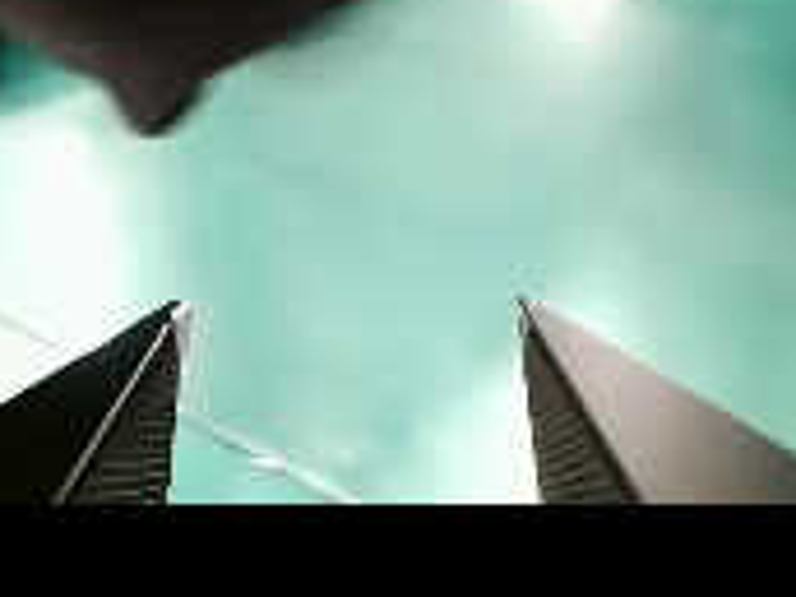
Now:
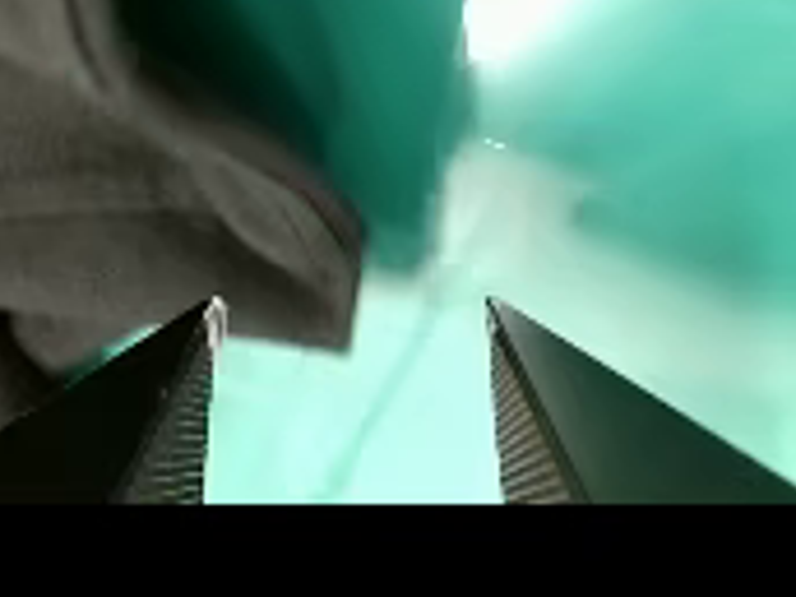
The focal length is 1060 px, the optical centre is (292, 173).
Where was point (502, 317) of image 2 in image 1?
on the gripper
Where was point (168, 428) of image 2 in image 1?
on the gripper
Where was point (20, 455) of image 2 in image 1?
on the gripper
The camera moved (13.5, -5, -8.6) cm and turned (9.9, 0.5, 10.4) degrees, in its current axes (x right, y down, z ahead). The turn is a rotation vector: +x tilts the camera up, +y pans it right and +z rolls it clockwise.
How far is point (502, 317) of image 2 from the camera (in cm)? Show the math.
Same point in image 1: it moves with the camera, so can't triangulate
Estimated depth: about 15.6 cm
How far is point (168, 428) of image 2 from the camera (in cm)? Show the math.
Same point in image 1: it moves with the camera, so can't triangulate
Estimated depth: about 13.6 cm
